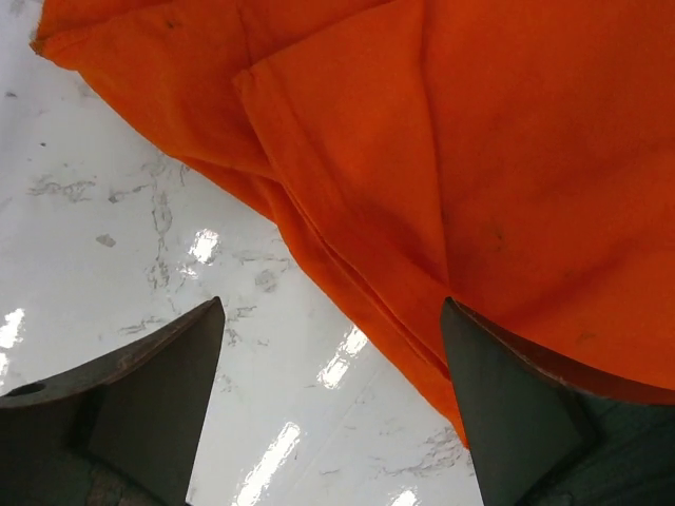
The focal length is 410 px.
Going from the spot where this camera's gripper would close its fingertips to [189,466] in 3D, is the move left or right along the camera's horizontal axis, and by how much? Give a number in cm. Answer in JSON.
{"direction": "left", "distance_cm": 4.0}

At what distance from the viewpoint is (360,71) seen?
0.184 meters

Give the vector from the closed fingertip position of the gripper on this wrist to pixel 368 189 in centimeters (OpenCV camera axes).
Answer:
(1.7, -5.0, 3.9)

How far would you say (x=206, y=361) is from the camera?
0.425 feet

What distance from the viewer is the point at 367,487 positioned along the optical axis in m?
0.254

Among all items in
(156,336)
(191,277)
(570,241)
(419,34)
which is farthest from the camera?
(191,277)

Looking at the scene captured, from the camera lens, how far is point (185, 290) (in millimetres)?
231

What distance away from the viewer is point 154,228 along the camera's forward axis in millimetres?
223

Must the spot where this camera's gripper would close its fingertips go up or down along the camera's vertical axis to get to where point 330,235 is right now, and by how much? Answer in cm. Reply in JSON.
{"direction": "up", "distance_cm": 2.9}

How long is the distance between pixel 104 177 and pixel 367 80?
0.147m

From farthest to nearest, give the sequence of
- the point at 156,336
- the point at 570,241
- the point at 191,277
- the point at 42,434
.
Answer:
the point at 191,277
the point at 570,241
the point at 156,336
the point at 42,434

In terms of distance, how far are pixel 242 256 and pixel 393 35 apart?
0.130 metres

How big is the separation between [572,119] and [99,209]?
24.3 cm

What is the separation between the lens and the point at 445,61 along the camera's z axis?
0.185m

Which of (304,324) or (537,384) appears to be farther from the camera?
(304,324)

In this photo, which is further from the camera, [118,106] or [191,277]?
[191,277]

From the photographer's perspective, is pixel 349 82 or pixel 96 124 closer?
pixel 349 82

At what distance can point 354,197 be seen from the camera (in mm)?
189

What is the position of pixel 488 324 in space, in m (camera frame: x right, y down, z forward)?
(0.044, 0.020, 0.118)

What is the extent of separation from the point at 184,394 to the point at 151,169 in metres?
0.143

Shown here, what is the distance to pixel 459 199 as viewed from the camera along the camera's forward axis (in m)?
0.200

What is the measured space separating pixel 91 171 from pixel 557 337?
261mm

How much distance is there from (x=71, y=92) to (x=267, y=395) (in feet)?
0.640

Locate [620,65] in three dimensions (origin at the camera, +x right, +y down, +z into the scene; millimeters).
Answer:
(125, -83, 179)

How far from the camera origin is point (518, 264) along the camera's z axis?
20.5cm

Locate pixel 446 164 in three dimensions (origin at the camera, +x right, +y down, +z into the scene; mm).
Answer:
(53, -43, 197)

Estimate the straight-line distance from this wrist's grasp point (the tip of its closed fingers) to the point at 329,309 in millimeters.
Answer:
77
